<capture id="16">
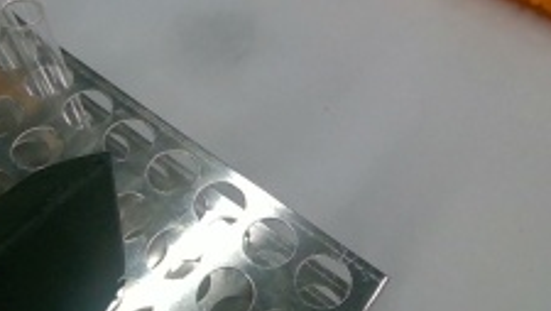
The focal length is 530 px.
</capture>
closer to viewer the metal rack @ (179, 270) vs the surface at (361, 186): the metal rack @ (179, 270)
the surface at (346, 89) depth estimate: 319 millimetres
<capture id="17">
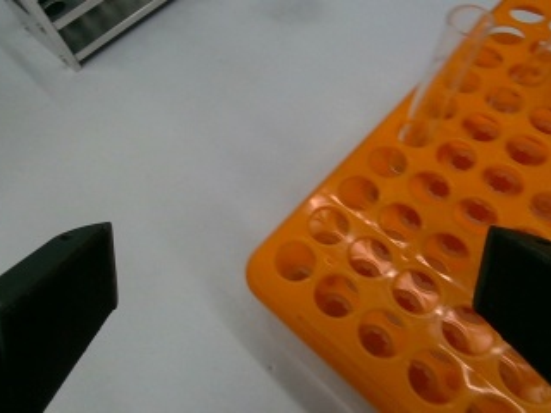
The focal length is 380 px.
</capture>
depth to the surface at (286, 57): 292 millimetres
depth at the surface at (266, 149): 253 millimetres
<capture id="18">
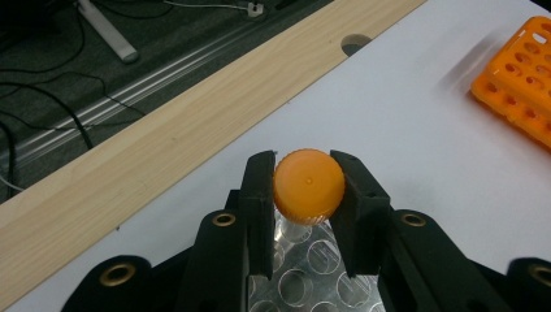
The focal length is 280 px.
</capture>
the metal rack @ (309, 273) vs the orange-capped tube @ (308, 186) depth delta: 78 millimetres
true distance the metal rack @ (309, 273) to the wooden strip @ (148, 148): 213 millimetres
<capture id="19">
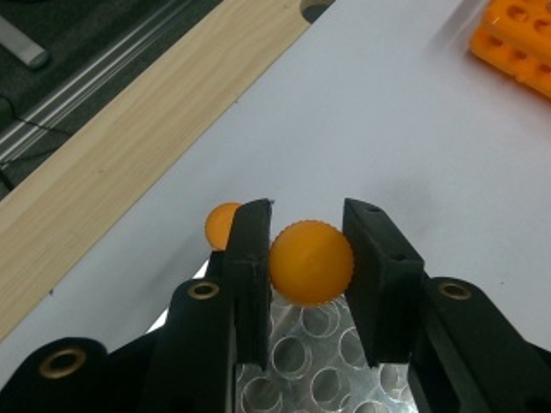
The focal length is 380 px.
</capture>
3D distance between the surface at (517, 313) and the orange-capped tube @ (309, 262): 246 millimetres
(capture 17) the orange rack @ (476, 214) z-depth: 168 millimetres
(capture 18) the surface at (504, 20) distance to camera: 383 millimetres
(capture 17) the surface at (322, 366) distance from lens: 186 millimetres
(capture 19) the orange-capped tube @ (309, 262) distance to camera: 84 millimetres
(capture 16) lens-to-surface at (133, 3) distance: 356 millimetres
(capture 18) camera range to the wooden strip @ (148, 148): 292 millimetres
